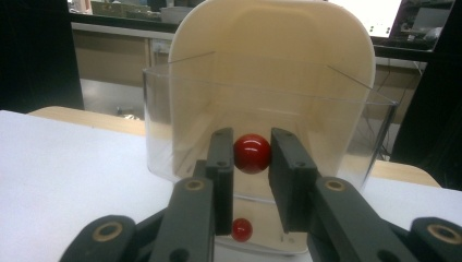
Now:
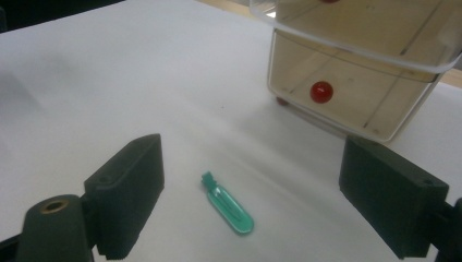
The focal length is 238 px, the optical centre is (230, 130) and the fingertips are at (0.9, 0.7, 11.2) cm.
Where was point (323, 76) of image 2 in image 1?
[239, 213]
